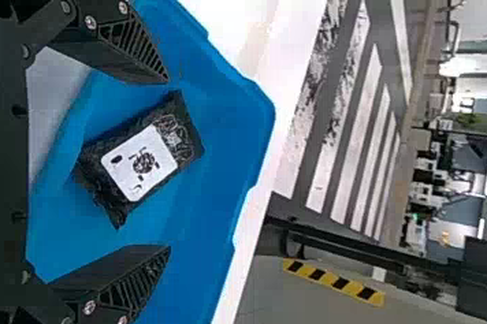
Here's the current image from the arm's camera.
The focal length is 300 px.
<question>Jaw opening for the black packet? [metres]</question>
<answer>Around 0.074 m.</answer>
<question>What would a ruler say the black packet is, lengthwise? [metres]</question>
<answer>Around 0.129 m.</answer>
